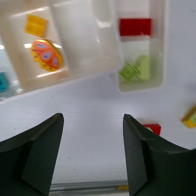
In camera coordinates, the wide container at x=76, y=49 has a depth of 32.7 cm.
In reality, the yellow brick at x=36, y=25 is 3.6 cm wide.
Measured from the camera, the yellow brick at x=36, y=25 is 28.3 cm away.
